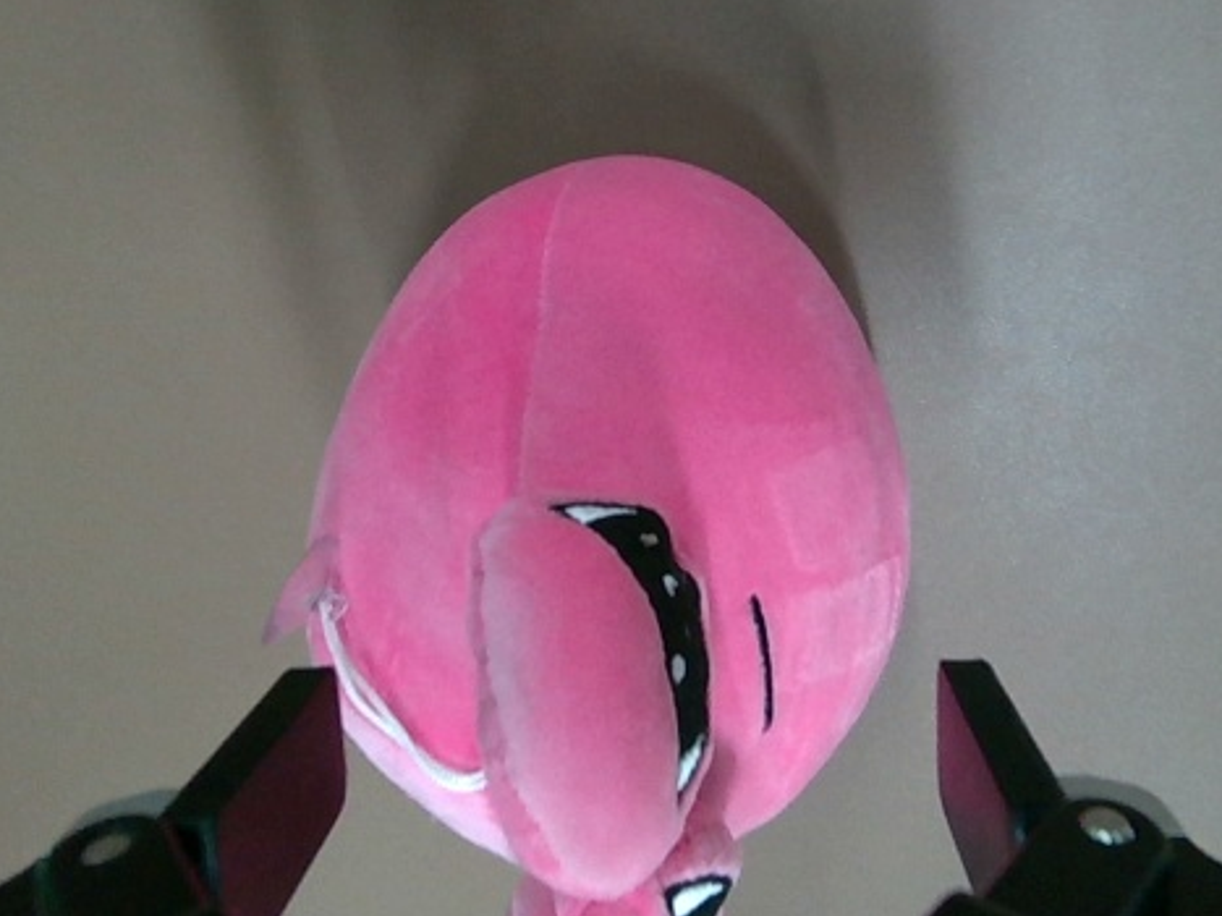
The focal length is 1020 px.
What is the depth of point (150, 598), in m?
0.393
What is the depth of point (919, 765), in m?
0.345
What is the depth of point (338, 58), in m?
0.335
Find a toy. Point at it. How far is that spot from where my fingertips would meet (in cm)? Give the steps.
Where the fingertips would meet: at (640, 681), depth ≈ 16.4 cm
Toy: at (600, 582), depth ≈ 15.6 cm
Ahead = object depth - fingertip depth = 15.6 - 16.4 = -0.8 cm
Right of the fingertips ≈ -0.6 cm
Down from the fingertips ≈ -1.8 cm
Straight-line distance = sqrt(ahead^2 + right^2 + down^2) = sqrt((-0.8)^2 + (-0.6)^2 + (-1.8)^2) = 2.1 cm
